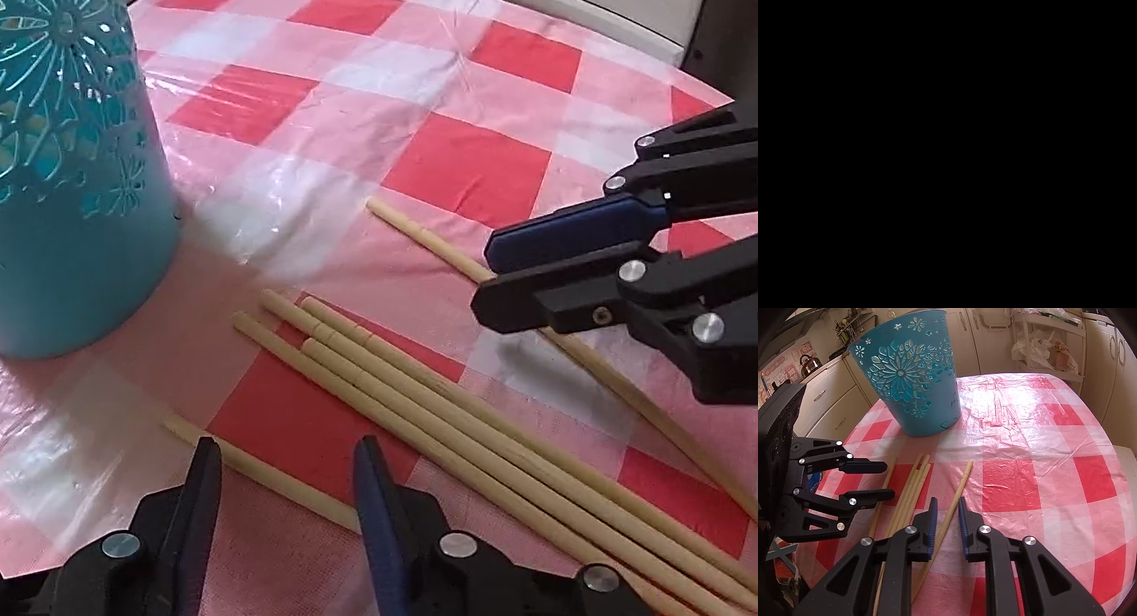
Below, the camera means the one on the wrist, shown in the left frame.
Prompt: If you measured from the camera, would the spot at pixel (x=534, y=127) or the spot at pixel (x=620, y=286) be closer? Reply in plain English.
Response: The nearer one is the spot at pixel (x=620, y=286).

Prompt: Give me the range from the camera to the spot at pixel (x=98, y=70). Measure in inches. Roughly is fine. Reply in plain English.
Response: 4 in from the camera.

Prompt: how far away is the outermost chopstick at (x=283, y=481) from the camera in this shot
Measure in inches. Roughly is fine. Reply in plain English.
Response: That's 5 in.

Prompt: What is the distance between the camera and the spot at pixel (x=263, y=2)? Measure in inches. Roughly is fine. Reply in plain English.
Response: About 11 in.

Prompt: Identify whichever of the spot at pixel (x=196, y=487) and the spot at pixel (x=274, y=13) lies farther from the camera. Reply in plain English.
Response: The spot at pixel (x=274, y=13) is the more distant one.

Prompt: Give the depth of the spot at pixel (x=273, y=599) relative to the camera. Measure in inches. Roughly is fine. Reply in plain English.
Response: I'd say 4 in.

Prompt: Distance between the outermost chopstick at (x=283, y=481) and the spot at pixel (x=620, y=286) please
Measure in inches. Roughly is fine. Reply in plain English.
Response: Straight line: 4 in.

